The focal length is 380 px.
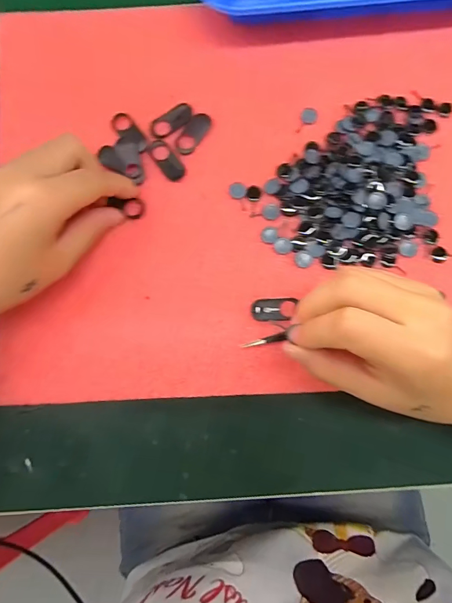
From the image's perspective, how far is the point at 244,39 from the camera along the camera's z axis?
261mm

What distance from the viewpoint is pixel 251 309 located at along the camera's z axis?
0.771ft

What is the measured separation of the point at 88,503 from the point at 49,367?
8.7 centimetres

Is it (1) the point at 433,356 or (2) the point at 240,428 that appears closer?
(1) the point at 433,356

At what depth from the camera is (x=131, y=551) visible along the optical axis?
443 millimetres

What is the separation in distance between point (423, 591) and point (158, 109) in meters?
0.385

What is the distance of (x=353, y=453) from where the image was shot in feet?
0.793

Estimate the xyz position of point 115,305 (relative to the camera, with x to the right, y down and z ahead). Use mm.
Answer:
(-70, 3, 240)

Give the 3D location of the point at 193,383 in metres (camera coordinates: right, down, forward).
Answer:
(-0.020, 0.051, 0.234)

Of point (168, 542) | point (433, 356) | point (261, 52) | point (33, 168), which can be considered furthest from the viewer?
point (168, 542)

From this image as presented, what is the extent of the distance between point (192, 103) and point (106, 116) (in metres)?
0.058

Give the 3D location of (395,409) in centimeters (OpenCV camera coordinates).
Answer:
(8.4, 5.4, 18.7)

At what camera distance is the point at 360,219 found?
0.238 m

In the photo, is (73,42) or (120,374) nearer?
(120,374)

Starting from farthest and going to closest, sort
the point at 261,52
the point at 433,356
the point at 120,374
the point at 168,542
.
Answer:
the point at 168,542, the point at 261,52, the point at 120,374, the point at 433,356

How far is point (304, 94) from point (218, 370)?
0.191 m

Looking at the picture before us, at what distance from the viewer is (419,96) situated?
25.3 centimetres

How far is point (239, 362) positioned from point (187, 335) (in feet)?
0.120

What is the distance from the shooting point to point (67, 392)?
0.761 ft

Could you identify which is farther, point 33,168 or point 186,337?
point 186,337

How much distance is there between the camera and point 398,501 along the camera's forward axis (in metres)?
0.433

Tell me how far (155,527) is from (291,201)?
0.397 m

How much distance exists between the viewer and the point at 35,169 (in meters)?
0.195
